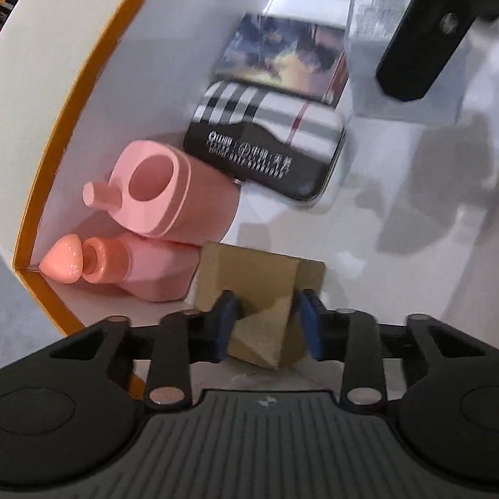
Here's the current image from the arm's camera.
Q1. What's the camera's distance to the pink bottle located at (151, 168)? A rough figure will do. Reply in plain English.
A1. The camera sees the pink bottle located at (151, 168) at a depth of 16 centimeters.

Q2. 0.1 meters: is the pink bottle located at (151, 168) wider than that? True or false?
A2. False.

